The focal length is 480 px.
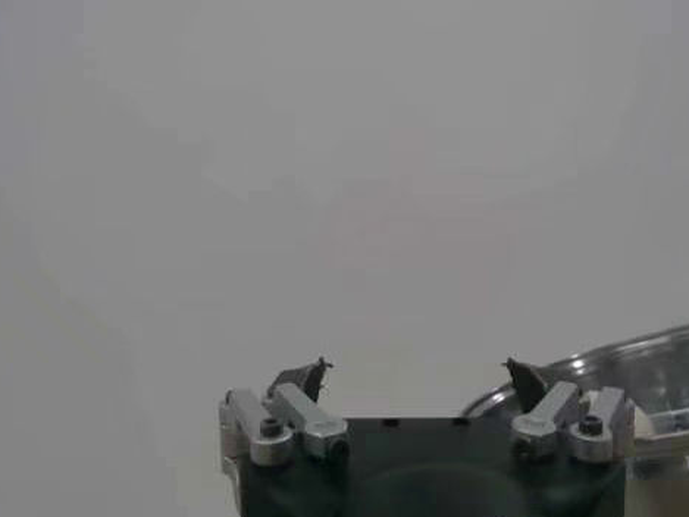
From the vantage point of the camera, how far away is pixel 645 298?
66.4 cm

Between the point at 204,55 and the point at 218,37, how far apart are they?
32 mm

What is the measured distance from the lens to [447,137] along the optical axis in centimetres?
69.2

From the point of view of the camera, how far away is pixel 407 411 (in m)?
0.641

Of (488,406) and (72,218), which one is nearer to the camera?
(488,406)

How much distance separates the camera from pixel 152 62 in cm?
69.1

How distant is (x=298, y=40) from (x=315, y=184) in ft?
0.701

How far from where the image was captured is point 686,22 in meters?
0.732

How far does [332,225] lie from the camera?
0.672m

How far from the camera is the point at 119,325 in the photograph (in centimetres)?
65.4

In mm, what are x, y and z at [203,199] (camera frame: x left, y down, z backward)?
(188, -80, -673)

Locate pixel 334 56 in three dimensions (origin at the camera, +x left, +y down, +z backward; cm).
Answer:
(1.3, -29.1, -70.2)

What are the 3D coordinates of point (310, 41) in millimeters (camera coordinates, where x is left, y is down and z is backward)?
(47, -312, -703)

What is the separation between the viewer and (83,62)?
0.689m

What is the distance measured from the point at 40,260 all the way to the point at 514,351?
0.640 meters

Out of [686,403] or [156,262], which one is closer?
[686,403]

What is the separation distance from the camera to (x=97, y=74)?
0.687 m

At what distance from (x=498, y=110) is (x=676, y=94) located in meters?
0.301

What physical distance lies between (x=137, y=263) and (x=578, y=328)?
1.996 feet

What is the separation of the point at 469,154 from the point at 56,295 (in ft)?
1.926

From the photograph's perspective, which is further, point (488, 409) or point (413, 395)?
point (413, 395)
